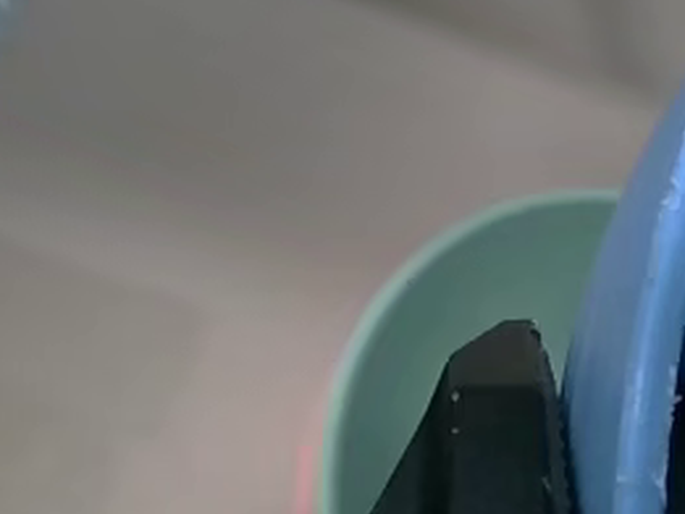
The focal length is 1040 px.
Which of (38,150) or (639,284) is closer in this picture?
(639,284)

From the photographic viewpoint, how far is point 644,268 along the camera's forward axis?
6.5cm

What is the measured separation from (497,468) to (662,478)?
0.011m

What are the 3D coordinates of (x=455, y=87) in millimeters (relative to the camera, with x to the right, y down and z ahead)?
(32, -48, 294)

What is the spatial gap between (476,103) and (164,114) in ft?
0.284

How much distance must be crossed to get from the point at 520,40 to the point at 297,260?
10.4 centimetres

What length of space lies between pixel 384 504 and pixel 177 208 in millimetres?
196

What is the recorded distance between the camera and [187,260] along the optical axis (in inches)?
9.99

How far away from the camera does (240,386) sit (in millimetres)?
243

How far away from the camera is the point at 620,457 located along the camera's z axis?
63 mm

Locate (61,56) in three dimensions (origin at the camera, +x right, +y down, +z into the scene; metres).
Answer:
(-0.070, -0.050, 0.270)

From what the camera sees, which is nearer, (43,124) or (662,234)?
(662,234)

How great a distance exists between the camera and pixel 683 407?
0.231 feet

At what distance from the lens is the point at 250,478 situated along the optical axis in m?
0.235

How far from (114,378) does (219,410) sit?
0.024 meters

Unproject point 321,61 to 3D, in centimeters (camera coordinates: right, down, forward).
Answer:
(-0.5, -5.4, 28.7)

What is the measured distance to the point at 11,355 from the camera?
0.235 meters

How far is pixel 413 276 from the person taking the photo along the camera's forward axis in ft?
0.781

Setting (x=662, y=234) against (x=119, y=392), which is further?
(x=119, y=392)

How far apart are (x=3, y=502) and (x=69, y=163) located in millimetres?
81

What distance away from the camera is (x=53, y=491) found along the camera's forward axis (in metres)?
0.225
